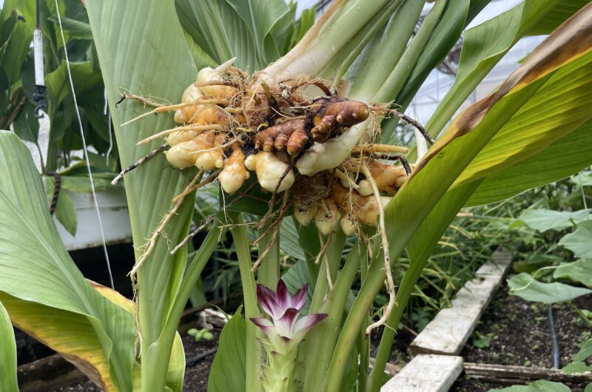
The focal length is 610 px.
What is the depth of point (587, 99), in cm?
46.7
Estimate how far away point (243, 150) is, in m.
0.533
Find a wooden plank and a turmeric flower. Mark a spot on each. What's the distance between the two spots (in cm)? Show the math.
Wooden plank: at (462, 311), depth ≈ 141.9 cm
Turmeric flower: at (282, 333), depth ≈ 56.2 cm
Gap across the image ≈ 42.3 cm
Depth gap = 141.9 − 56.2 = 85.7 cm
Distance = √(gap across the image² + depth gap²) = √(42.3² + 85.7²) = 95.6 cm
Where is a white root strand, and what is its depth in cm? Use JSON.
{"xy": [385, 251], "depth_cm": 50.7}
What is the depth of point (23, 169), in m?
0.622
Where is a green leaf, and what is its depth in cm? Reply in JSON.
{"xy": [62, 206], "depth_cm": 128.4}
